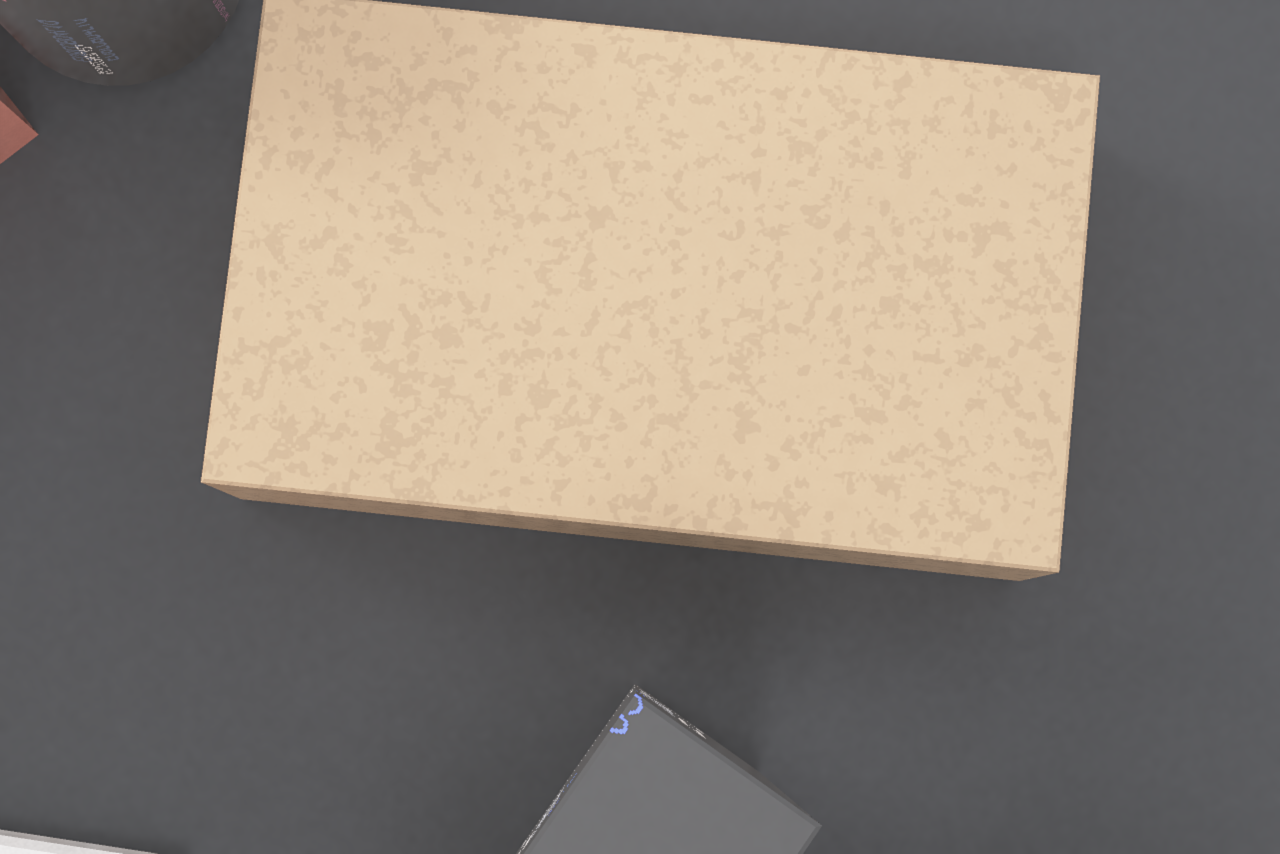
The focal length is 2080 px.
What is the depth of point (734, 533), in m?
0.45
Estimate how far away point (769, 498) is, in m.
0.46
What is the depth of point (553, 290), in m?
0.46
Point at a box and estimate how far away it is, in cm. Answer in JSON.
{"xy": [656, 287], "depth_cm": 46.0}
